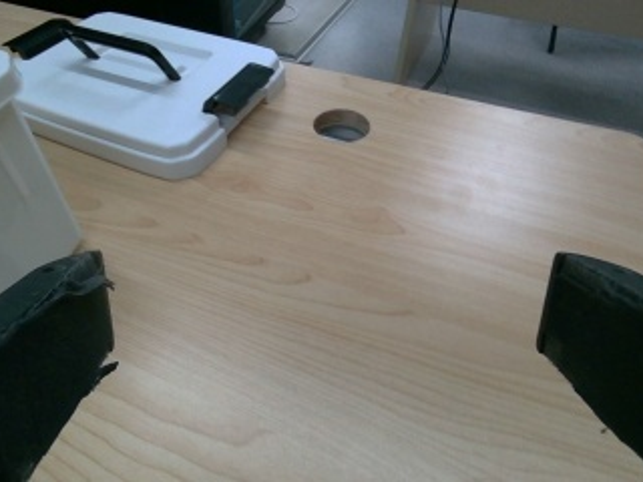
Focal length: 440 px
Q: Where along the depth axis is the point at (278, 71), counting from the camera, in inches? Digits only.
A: 15.8
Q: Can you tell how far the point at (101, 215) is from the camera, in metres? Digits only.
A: 0.302
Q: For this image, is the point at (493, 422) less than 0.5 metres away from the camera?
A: Yep.
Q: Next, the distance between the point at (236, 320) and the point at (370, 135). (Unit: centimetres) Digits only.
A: 20.3
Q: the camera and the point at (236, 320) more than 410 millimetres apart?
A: Nope.
